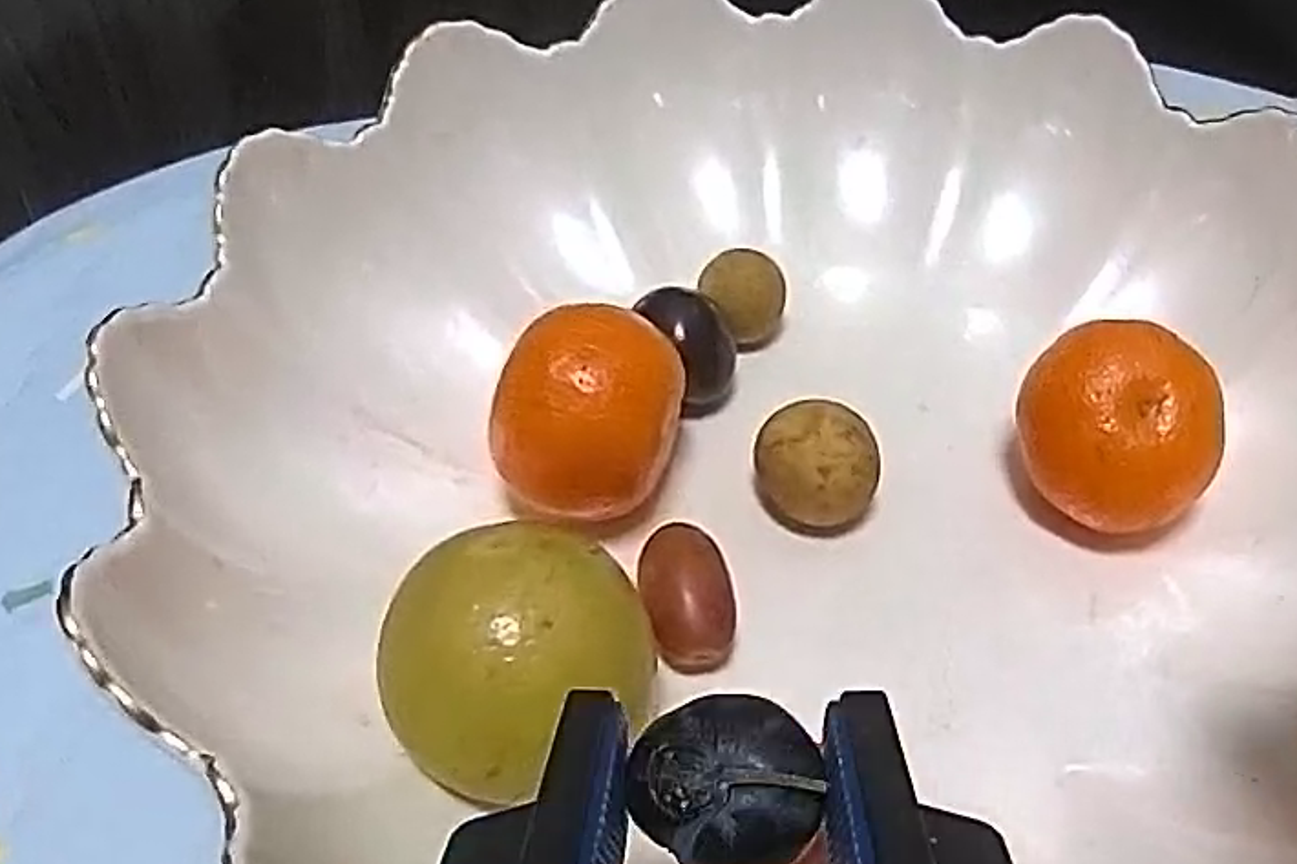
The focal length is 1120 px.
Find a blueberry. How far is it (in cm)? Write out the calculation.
Location: (720, 775)
Edges: (659, 716), (797, 854)
Apparent size = sqrt((797 - 659)**2 + (854 - 716)**2) = 195 px
Actual size ~ 2.1 cm
Depth = focal length * actual size / apparent size = 1120 * 2.1 / 195 = 12.1 cm
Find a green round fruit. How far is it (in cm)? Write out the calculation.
Location: (508, 618)
Edges: (393, 729), (626, 578)
Apparent size = sqrt((626 - 393)**2 + (729 - 578)**2) = 278 px
Actual size ~ 4.6 cm
Depth = focal length * actual size / apparent size = 1120 * 4.6 / 278 = 18.5 cm
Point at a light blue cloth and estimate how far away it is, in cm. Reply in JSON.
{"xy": [21, 850], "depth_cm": 18.2}
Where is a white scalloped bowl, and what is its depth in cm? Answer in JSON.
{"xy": [1217, 733], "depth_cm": 20.2}
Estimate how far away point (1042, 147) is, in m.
0.285
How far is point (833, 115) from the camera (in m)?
0.294
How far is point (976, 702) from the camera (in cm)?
21.3
